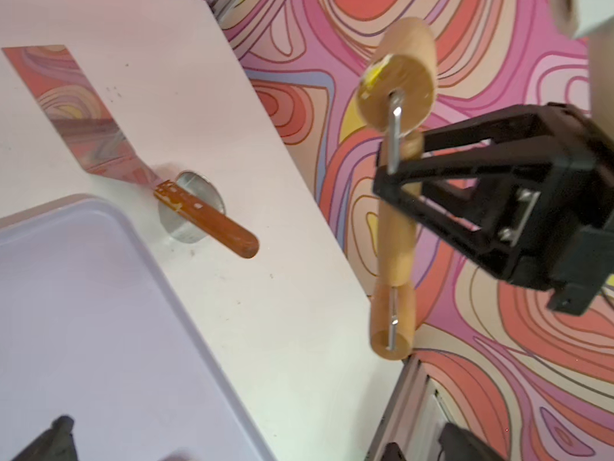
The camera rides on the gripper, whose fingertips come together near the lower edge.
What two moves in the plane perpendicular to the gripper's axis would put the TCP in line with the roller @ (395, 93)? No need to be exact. 6 cm right; 7 cm up
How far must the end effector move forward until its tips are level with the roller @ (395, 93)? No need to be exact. about 10 cm
